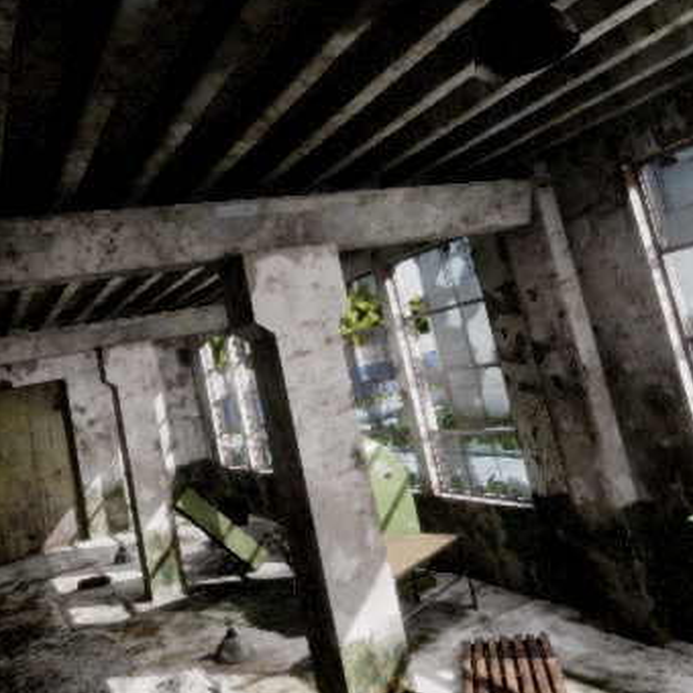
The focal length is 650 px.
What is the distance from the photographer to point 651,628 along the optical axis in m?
6.46

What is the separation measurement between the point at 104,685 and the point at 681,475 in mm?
6259

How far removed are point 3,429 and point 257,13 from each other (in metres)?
14.8

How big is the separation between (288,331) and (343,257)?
518cm

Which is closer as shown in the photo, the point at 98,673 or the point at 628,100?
the point at 628,100

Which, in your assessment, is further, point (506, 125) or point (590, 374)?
point (590, 374)

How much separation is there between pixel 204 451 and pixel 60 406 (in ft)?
12.6

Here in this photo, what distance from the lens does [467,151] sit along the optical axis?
19.5 feet

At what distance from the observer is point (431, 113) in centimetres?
473

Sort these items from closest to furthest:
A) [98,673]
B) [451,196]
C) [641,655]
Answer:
1. [451,196]
2. [641,655]
3. [98,673]

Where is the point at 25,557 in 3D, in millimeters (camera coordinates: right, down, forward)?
(-7447, 4851, 14673)

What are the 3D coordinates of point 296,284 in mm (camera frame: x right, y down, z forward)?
(-408, -492, 5028)

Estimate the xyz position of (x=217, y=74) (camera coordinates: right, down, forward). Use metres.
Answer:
(-0.64, -1.35, 3.06)

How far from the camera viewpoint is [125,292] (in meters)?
9.10

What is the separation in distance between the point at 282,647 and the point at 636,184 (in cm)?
604

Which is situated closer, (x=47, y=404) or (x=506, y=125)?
(x=506, y=125)

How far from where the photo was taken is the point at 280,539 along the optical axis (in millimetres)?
11817

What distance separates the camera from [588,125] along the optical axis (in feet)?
18.5

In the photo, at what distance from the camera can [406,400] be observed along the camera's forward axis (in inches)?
365

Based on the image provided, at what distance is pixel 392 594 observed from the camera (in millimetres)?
5129

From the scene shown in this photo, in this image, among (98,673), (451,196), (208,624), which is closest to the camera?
(451,196)

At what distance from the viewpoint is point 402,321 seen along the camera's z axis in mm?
9215

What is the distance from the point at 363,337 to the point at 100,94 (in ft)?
172
